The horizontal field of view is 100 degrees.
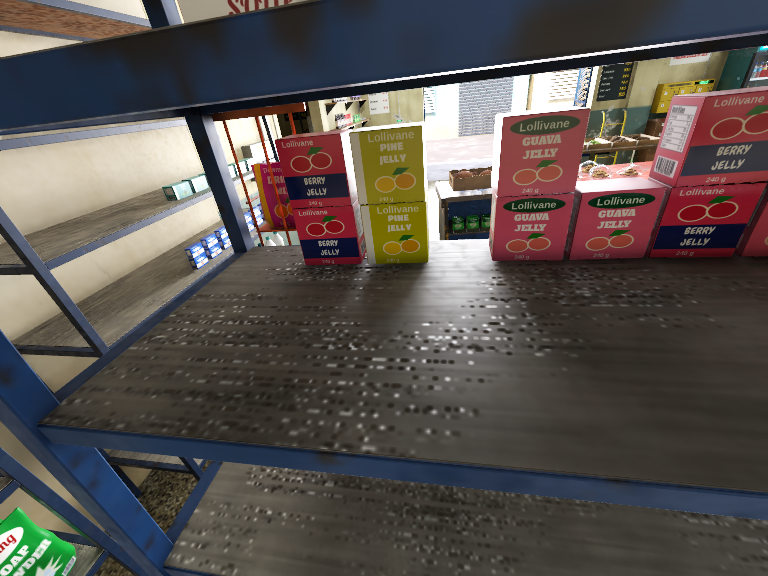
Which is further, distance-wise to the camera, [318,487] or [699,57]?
[699,57]

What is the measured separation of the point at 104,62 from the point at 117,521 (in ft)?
1.590

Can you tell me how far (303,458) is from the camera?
259 millimetres

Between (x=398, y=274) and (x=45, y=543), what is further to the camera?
(x=45, y=543)

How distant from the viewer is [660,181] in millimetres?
431

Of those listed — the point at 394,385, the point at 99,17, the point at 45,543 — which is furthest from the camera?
the point at 99,17

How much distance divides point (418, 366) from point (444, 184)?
3540mm

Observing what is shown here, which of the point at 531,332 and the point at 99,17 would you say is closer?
the point at 531,332

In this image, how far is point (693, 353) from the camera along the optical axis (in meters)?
0.299

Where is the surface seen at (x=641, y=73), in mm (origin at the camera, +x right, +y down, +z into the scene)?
(4604, -3836, 5807)

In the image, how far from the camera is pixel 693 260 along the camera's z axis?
1.434 feet

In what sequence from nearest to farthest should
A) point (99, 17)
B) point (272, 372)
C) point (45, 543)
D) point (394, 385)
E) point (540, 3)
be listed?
point (540, 3)
point (394, 385)
point (272, 372)
point (45, 543)
point (99, 17)

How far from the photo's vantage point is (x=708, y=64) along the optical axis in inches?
223.53

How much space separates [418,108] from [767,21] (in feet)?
24.897

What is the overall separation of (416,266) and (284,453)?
0.324 m

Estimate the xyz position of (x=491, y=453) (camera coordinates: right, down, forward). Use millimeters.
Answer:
(79, 121, 237)

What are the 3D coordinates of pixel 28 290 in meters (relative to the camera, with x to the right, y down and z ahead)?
(-1.521, 0.011, 1.389)

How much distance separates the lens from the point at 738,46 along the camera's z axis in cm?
38.0

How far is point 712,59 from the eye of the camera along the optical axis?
5.637m

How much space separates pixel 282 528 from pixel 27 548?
1086 mm

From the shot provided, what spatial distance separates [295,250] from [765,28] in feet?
1.924

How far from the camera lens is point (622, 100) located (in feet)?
20.101

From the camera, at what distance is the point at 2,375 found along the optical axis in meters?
0.284
